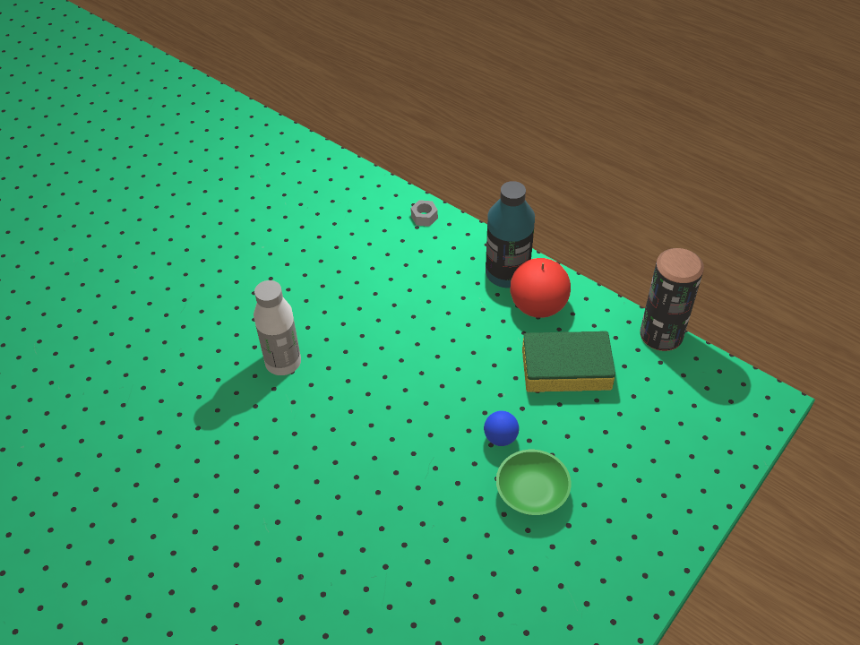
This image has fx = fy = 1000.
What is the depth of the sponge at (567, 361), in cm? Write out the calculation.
Physical size ≈ 10.5 cm
Edge pixels: (523, 362), (613, 360)
Apparent size = √((613 - 523)² + (362 - 360)²) = 90 px
Depth = focal length · physical size / apparent size = 1000 · 10.5 / 90 = 116.7 cm
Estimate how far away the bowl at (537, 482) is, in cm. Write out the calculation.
Physical size ≈ 8.0 cm
Edge pixels: (496, 482), (570, 482)
Apparent size = 570 - 496 = 74 px
Depth = focal length · physical size / apparent size = 1000 · 8.0 / 74 = 108.1 cm
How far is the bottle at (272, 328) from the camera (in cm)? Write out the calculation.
Physical size ≈ 4.3 cm
Edge pixels: (257, 331), (294, 324)
Apparent size = √((294 - 257)² + (331 - 324)²) = 38 px
Depth = focal length · physical size / apparent size = 1000 · 4.3 / 38 = 113.2 cm
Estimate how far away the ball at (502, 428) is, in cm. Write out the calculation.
Physical size ≈ 3.9 cm
Edge pixels: (484, 428), (519, 428)
Apparent size = 519 - 484 = 35 px
Depth = focal length · physical size / apparent size = 1000 · 3.9 / 35 = 111.4 cm
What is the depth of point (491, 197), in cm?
250.6
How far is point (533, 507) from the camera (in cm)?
107.9
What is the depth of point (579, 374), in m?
1.16
